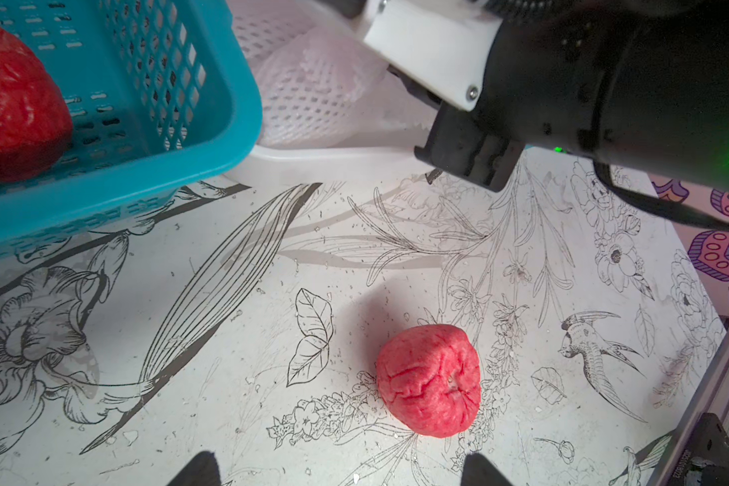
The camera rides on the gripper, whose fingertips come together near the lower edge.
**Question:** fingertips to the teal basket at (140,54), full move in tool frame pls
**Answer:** 0.121 m to the left / 0.111 m up / 0.174 m forward

